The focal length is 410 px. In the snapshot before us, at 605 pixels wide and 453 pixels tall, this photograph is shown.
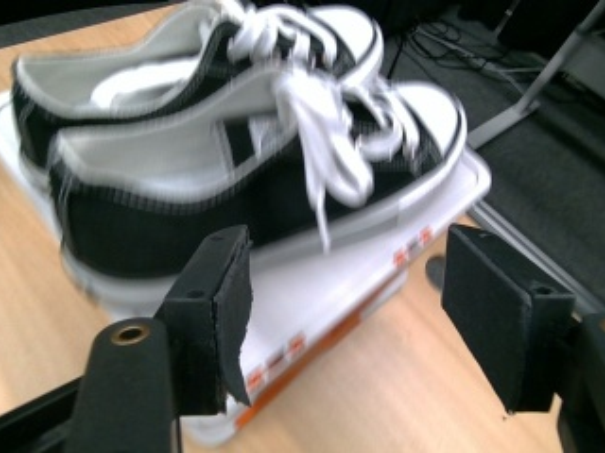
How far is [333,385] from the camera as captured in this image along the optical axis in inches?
14.26

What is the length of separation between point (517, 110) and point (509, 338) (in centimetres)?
185.9

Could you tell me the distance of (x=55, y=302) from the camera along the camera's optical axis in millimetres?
362

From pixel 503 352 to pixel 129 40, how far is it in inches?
24.47

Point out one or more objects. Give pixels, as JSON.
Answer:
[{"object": "sneakers", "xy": [225, 161]}]

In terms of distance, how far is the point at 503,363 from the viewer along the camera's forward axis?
0.249 feet

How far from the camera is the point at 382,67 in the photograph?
1.692 metres

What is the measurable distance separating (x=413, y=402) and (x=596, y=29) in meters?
1.747

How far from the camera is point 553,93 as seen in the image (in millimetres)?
1816

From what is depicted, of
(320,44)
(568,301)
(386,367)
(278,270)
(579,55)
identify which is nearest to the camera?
(568,301)

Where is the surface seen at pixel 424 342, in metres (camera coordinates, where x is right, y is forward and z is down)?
(0.119, 0.396, 0.113)

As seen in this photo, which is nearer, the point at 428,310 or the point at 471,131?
the point at 428,310

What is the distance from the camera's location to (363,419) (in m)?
0.351

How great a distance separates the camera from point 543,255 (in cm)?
131.5

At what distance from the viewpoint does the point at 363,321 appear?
39.8 cm

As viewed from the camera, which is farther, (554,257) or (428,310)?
(554,257)

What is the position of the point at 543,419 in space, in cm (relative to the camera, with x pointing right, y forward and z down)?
(22.5, 37.4, 18.1)

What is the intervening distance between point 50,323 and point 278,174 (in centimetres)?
27.9
